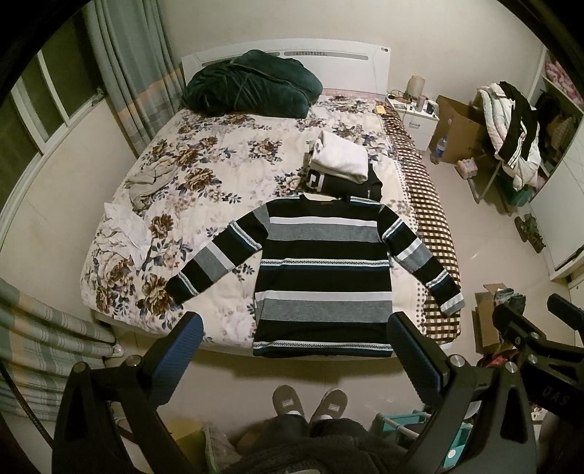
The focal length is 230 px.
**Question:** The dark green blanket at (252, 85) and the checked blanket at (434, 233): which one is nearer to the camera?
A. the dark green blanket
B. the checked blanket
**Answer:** B.

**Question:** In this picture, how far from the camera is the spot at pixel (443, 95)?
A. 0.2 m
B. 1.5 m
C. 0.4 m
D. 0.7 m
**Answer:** B.

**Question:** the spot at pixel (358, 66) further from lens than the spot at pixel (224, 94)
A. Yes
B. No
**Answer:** A.

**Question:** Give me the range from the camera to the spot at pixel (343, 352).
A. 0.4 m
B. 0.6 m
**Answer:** B.

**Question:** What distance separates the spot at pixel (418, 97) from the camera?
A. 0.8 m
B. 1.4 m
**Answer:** B.

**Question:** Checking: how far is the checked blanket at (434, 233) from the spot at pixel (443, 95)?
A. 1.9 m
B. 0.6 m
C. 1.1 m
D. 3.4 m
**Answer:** A.

